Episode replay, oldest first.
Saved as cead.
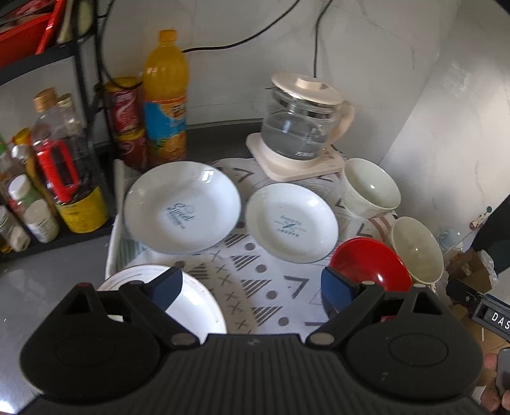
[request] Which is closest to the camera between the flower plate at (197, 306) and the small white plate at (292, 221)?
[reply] The flower plate, by the look of it.
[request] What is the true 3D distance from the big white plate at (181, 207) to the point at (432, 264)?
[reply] My estimate is 50 centimetres.
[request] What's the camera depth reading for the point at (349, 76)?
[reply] Its depth is about 55 centimetres.
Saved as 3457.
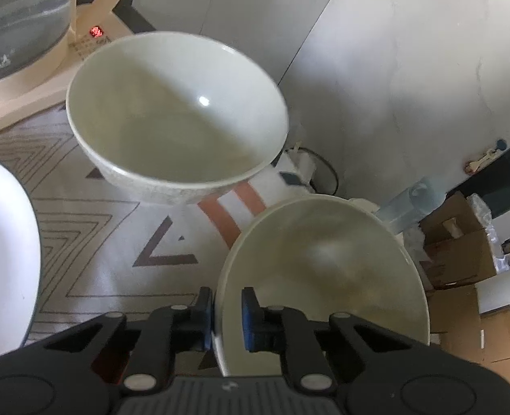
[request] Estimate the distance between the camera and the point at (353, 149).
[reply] Roughly 83 centimetres from the viewpoint.
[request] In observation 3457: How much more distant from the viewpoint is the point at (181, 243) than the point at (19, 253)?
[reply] That's about 6 centimetres.
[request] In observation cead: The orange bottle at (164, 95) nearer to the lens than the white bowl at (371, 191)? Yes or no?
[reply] Yes
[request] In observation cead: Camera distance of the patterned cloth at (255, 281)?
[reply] The depth is 35 centimetres.
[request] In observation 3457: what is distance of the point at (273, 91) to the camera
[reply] It's roughly 21 centimetres from the lens.
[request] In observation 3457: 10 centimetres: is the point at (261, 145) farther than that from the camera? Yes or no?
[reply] Yes
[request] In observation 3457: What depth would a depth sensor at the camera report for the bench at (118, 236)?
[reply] The camera is 19 centimetres from the bench at (118, 236).
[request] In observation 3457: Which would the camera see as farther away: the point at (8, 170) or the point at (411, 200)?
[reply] That's the point at (411, 200).
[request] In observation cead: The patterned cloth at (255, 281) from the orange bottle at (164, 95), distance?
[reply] roughly 33 centimetres
